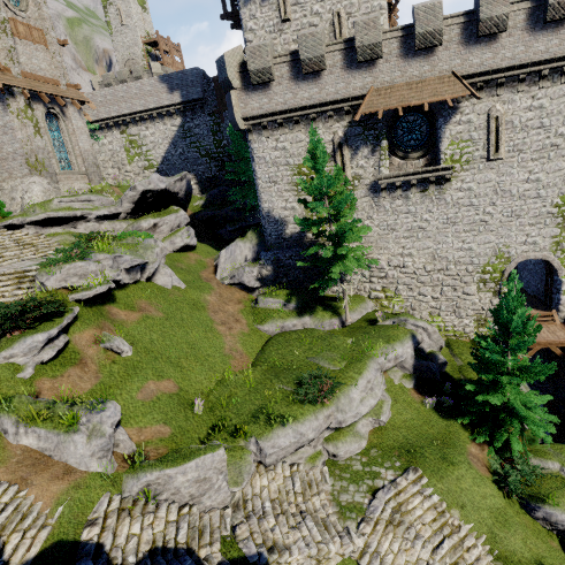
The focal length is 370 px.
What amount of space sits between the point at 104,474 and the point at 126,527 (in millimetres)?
1822

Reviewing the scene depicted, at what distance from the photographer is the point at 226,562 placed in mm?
10199

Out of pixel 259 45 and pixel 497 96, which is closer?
pixel 497 96

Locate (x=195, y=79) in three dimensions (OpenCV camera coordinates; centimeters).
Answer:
(-796, -1874, 3556)

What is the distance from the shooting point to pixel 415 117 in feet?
69.4

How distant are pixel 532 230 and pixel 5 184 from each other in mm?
32094

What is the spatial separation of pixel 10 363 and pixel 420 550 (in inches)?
609

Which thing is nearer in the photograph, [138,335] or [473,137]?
[138,335]

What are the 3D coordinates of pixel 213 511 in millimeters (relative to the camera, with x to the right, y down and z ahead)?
(-2192, 7412, 11837)

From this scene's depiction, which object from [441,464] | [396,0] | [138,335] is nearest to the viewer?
[441,464]

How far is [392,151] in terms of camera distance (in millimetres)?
21679

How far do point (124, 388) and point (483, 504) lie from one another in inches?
569

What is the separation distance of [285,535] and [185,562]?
321 cm

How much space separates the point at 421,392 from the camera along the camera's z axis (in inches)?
712

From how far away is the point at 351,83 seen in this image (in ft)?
67.1

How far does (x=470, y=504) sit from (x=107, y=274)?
60.4ft

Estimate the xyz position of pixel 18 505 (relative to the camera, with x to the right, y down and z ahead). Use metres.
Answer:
(-6.88, 5.89, 10.02)

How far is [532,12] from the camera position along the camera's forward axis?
687 inches

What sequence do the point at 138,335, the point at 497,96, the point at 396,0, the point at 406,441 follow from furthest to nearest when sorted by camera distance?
the point at 396,0, the point at 497,96, the point at 138,335, the point at 406,441

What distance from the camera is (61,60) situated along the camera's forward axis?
89.7 ft

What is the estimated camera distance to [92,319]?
16405 mm

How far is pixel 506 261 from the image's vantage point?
2124 centimetres

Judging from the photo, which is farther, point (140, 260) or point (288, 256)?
point (288, 256)
